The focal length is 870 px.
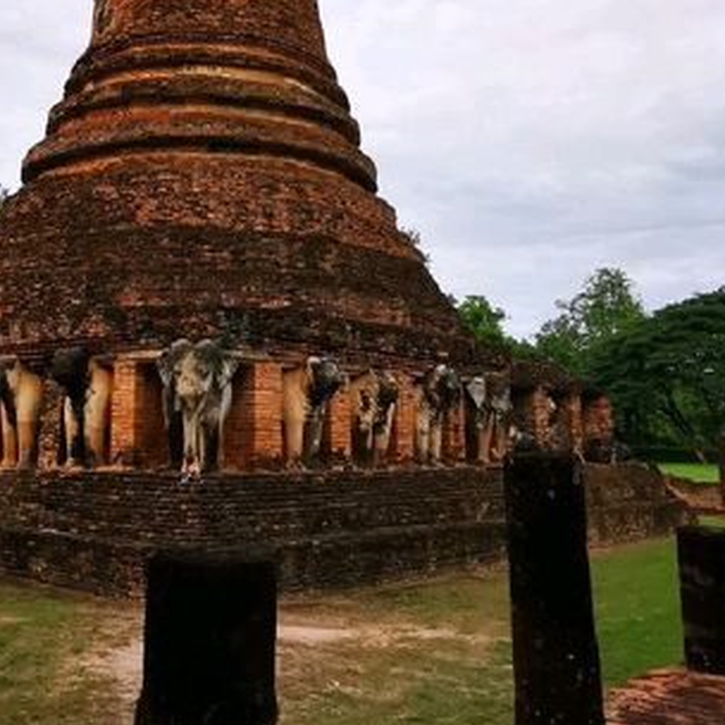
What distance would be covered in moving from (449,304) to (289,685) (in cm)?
1021

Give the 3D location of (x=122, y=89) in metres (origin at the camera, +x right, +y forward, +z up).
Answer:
(-4.07, 14.31, 4.61)

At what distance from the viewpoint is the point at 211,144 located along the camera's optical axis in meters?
13.7

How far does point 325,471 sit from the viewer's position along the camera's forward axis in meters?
10.3

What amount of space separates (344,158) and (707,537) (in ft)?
34.7

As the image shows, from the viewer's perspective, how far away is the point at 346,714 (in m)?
4.74

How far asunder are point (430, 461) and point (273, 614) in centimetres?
1003

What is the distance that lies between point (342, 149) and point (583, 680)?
12.4 metres

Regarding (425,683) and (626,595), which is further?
(626,595)

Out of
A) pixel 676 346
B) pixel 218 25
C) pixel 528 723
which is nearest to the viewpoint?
pixel 528 723

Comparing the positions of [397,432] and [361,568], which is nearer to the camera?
[361,568]

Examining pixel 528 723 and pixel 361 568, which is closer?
pixel 528 723

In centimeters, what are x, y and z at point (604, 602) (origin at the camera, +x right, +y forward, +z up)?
(232, 892, -236)

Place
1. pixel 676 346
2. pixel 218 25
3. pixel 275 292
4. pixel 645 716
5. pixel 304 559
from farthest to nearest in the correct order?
1. pixel 676 346
2. pixel 218 25
3. pixel 275 292
4. pixel 304 559
5. pixel 645 716

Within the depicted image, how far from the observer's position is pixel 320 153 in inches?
576

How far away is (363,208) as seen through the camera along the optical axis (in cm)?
1478

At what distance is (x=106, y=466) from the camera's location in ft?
32.0

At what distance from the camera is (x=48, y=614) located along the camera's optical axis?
23.2ft

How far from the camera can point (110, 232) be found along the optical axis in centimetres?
1185

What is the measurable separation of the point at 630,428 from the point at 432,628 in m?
34.7

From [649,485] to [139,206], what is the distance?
1101 cm

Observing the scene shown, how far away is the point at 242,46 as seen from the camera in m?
15.1

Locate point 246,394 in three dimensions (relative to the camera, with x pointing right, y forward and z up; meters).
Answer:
(-1.37, 10.00, -0.37)
